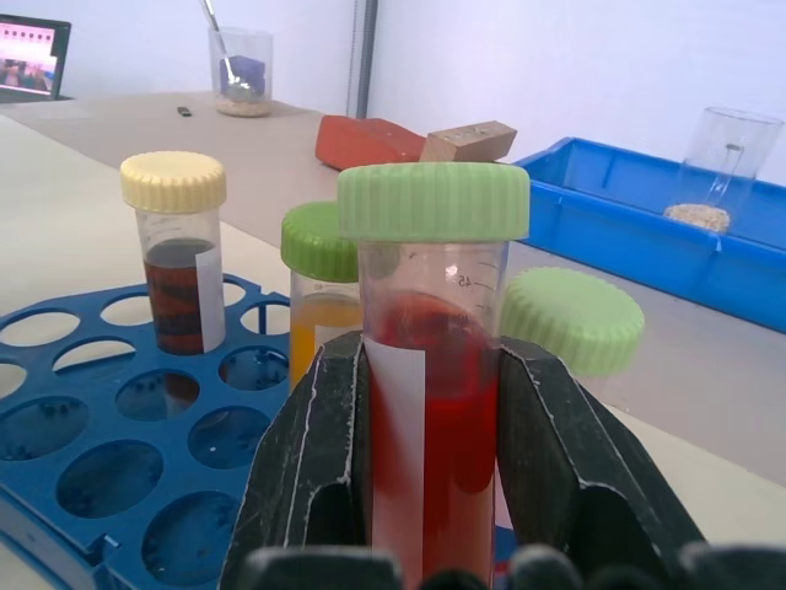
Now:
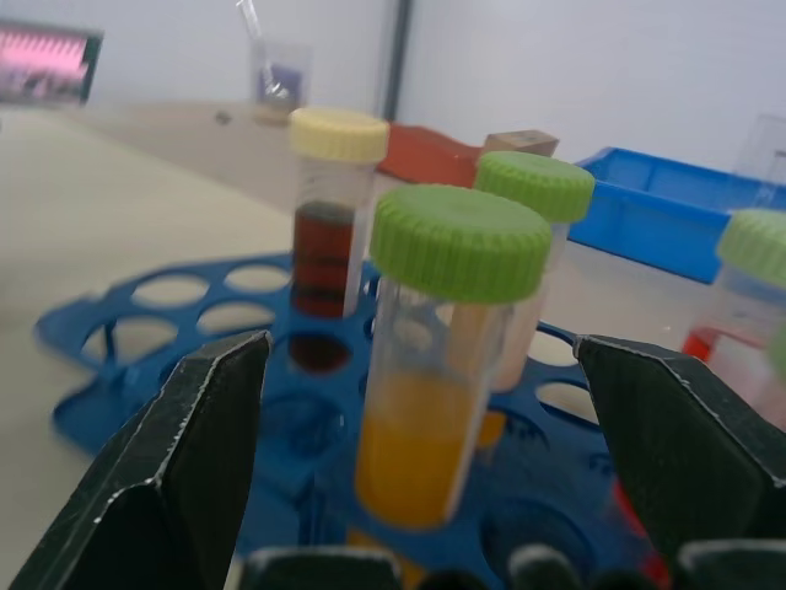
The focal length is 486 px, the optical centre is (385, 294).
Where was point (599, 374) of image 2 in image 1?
on the gripper
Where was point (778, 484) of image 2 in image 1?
on the gripper
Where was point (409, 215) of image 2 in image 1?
moved
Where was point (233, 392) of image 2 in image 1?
on the gripper
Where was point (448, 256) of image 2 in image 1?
moved
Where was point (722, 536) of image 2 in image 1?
on the gripper
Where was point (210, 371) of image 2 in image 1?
on the gripper
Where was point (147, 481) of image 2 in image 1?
on the gripper
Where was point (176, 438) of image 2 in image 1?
on the gripper
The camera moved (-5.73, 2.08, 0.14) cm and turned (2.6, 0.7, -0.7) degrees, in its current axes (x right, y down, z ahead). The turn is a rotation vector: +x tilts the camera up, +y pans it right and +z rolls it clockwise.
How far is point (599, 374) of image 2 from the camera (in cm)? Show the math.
Match in image 1: it moves with the camera, so can't triangulate
Depth: about 9.1 cm
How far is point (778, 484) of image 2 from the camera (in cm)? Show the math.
Match in image 1: it moves with the camera, so can't triangulate
Depth: about 5.5 cm
